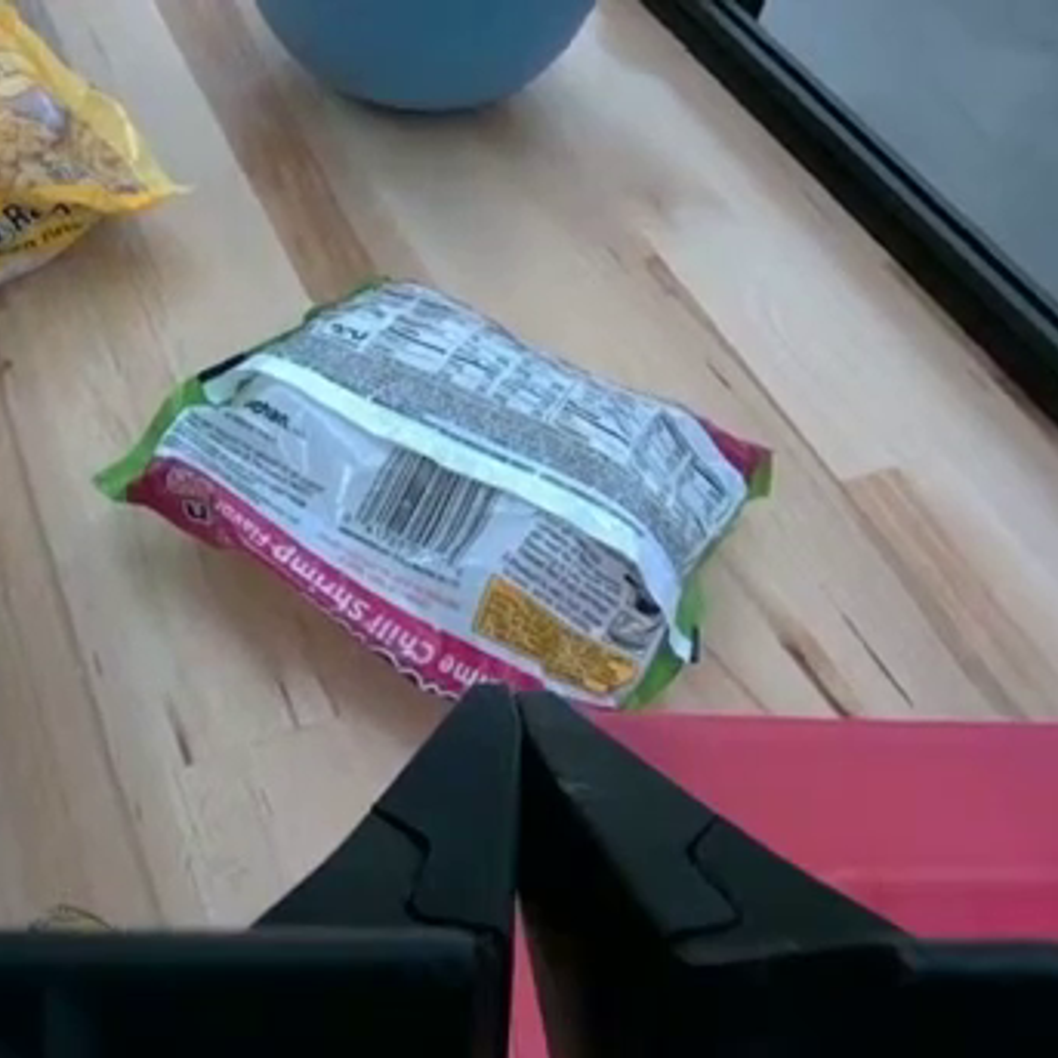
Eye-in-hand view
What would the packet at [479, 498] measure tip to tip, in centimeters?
13.8 centimeters.
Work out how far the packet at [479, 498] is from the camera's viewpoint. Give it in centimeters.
23.7 centimeters.
